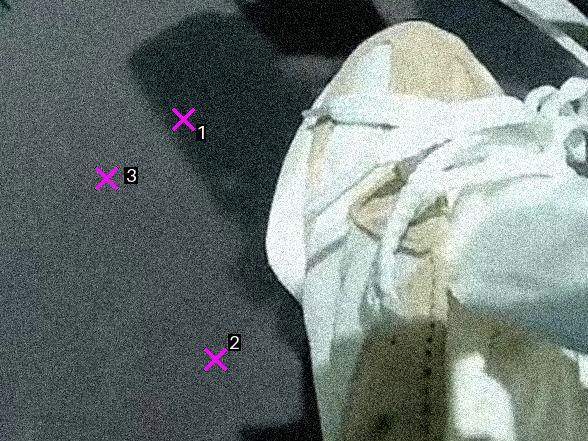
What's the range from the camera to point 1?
312mm
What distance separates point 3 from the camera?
297mm
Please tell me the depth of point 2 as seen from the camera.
228mm
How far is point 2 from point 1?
190mm
